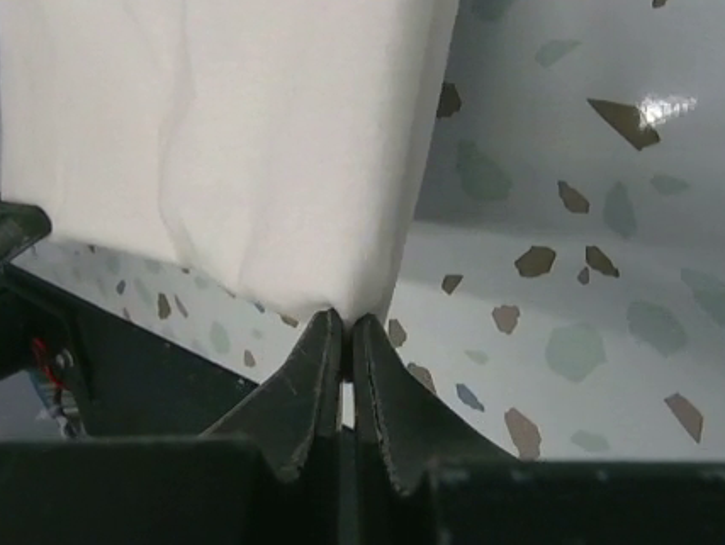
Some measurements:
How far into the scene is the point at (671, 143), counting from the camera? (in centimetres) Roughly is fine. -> 15 centimetres
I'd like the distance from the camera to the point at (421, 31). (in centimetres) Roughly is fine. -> 13 centimetres
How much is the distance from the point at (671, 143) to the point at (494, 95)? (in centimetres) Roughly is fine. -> 5 centimetres
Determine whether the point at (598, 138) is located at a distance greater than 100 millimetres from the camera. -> yes
